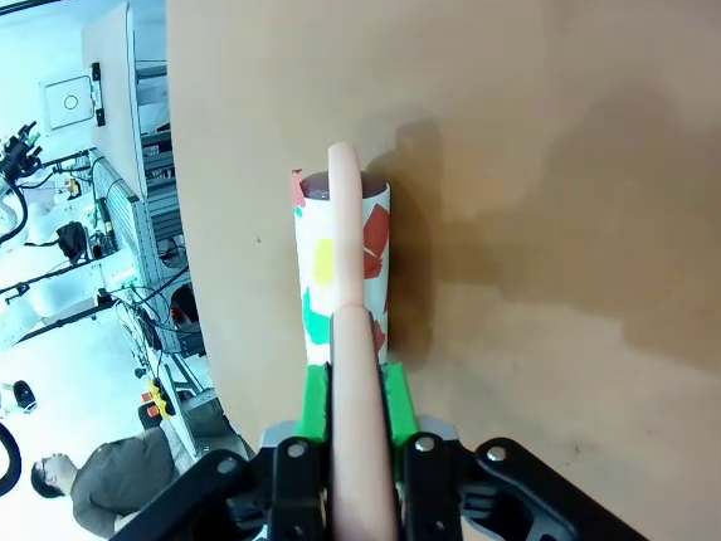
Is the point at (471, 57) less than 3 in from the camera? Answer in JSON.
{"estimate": false}
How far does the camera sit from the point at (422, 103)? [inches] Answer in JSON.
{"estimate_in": 7.5}
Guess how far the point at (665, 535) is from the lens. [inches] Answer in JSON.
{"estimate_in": 5.2}
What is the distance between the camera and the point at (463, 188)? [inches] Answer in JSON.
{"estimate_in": 7.3}
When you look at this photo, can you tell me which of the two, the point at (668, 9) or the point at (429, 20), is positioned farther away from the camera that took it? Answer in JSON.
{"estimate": "point at (429, 20)"}
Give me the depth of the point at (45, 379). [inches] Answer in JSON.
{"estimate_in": 111.8}
